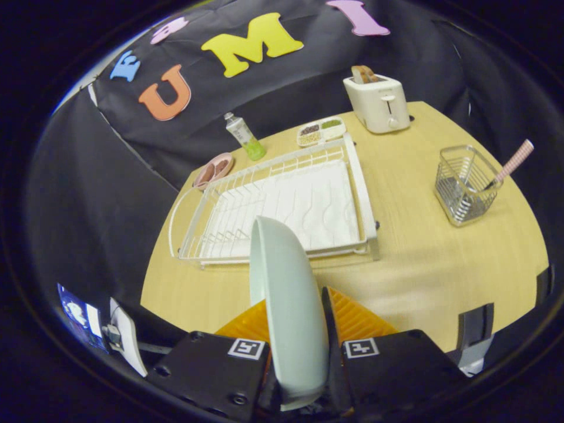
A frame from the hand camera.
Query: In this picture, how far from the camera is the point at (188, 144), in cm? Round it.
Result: 81 cm
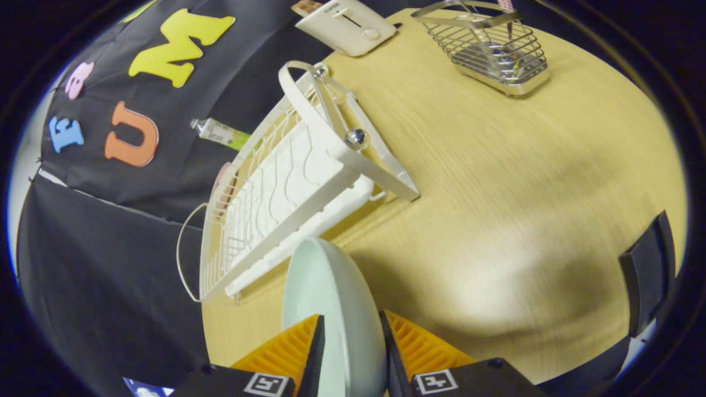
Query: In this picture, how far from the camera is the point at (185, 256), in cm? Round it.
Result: 79 cm
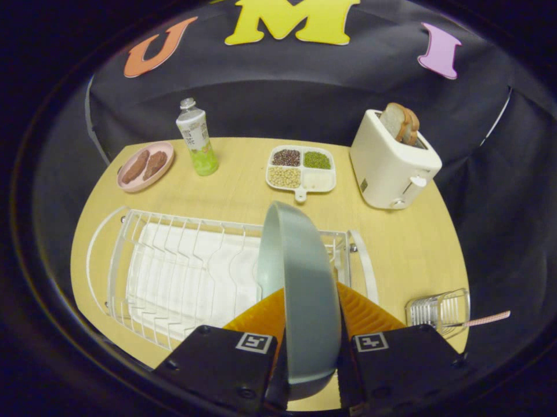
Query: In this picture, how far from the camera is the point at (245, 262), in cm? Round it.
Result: 29 cm
